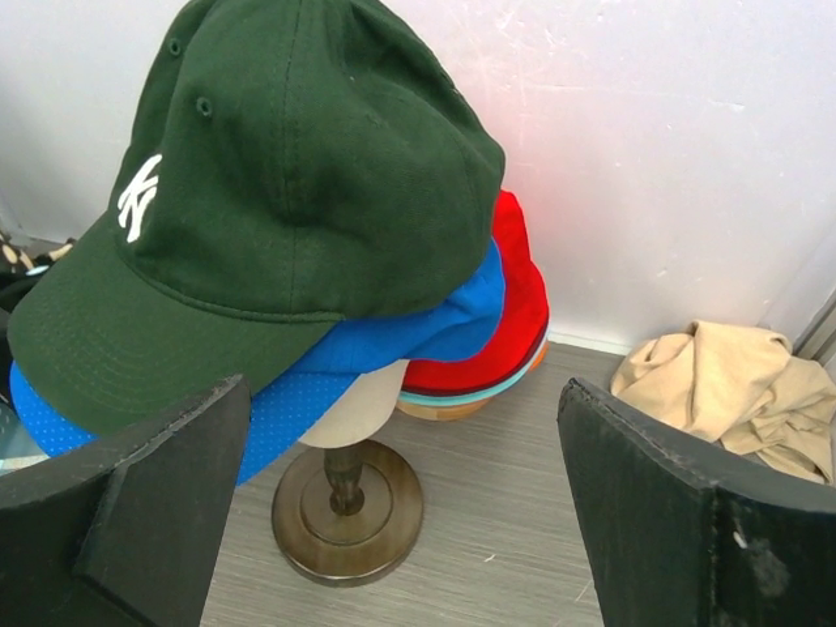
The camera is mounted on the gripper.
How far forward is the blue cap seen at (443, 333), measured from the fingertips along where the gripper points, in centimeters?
9.4 centimeters
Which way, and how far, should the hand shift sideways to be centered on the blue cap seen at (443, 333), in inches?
0.8 inches right
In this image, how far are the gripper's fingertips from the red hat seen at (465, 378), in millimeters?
406 millimeters
